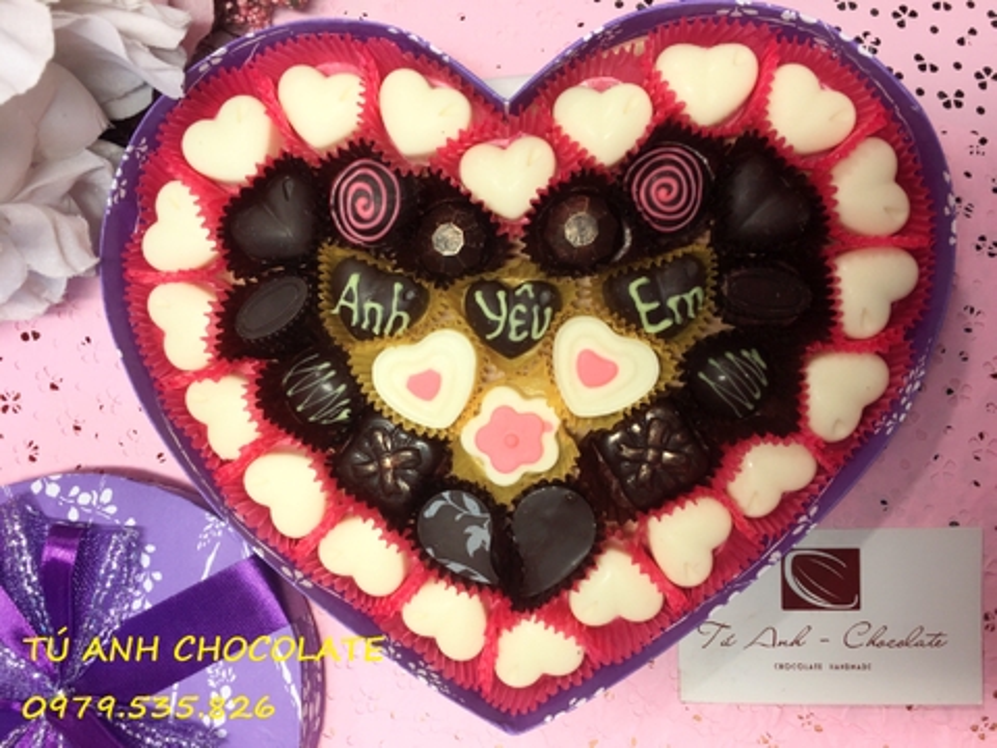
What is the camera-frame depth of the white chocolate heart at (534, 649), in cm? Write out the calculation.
Edge pixels: (497, 653), (584, 653)
Real size parallel to the image plane ≈ 2.7 cm
Apparent size = 584 − 497 = 87 px
Focal length ≈ 830 px
Depth = focal length × real size / apparent size = 830 × 2.7 / 87 = 25.8 cm
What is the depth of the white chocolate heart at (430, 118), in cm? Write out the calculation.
Edge pixels: (380, 111), (471, 111)
Real size parallel to the image plane ≈ 2.7 cm
Apparent size = 471 − 380 = 91 px
Depth = focal length × real size / apparent size = 830 × 2.7 / 91 = 24.6 cm
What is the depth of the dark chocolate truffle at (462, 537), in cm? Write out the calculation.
Edge pixels: (462, 489), (462, 578)
Real size parallel to the image plane ≈ 2.7 cm
Apparent size = 578 − 489 = 89 px
Depth = focal length × real size / apparent size = 830 × 2.7 / 89 = 25.2 cm
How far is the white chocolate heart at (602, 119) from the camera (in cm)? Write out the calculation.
Edge pixels: (552, 115), (651, 115)
Real size parallel to the image plane ≈ 2.7 cm
Apparent size = 651 − 552 = 99 px
Depth = focal length × real size / apparent size = 830 × 2.7 / 99 = 22.6 cm
